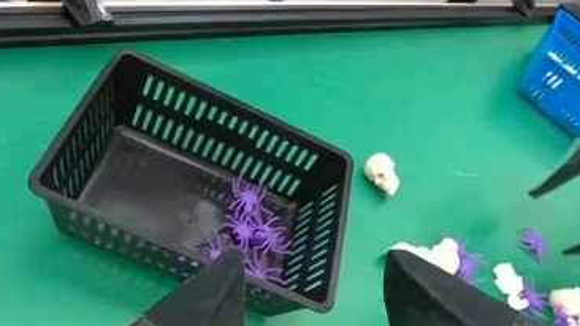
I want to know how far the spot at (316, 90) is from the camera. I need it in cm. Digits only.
45
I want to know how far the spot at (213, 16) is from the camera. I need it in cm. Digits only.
42
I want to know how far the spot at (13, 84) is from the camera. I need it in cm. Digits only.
31
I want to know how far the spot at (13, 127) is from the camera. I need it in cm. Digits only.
30
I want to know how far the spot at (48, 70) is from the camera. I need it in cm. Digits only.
33
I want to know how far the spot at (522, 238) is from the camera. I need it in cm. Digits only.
45
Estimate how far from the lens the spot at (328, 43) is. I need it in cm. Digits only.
49
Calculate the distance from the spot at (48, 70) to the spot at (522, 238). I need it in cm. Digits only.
40
